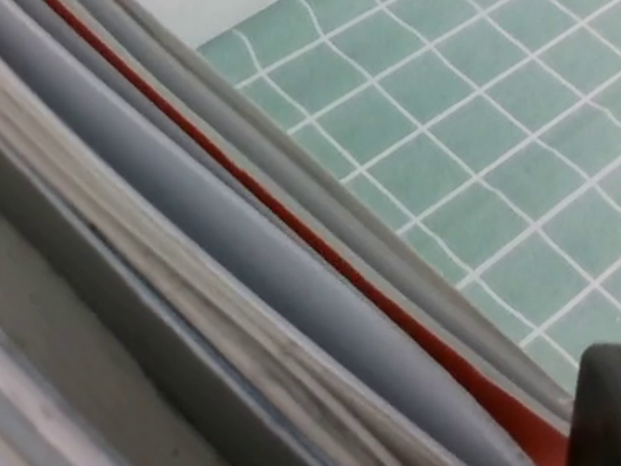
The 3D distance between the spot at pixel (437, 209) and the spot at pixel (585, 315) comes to 90 millimetres.
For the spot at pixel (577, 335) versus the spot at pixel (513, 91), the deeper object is the spot at pixel (513, 91).
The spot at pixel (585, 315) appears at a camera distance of 516 millimetres.
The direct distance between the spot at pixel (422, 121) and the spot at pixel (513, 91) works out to 63 millimetres.
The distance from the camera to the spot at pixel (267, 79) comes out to 569 millimetres.
